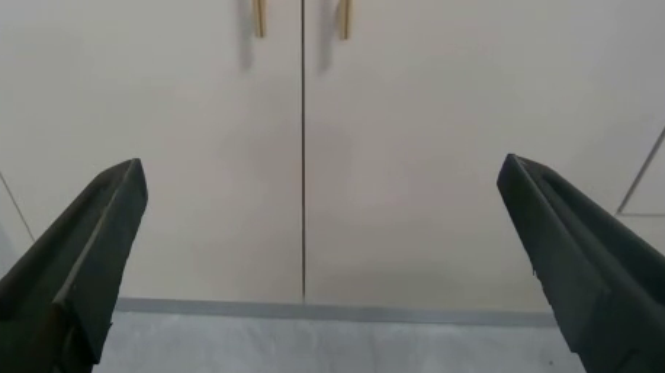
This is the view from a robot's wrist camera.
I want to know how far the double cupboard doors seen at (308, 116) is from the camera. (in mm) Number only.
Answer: 521
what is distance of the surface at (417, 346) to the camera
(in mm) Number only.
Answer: 830
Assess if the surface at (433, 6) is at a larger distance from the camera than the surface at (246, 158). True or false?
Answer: False
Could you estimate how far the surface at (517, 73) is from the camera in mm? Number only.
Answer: 496
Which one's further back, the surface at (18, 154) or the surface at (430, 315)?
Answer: surface at (430, 315)
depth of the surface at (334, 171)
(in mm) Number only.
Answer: 569
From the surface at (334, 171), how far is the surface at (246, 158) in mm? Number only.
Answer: 106
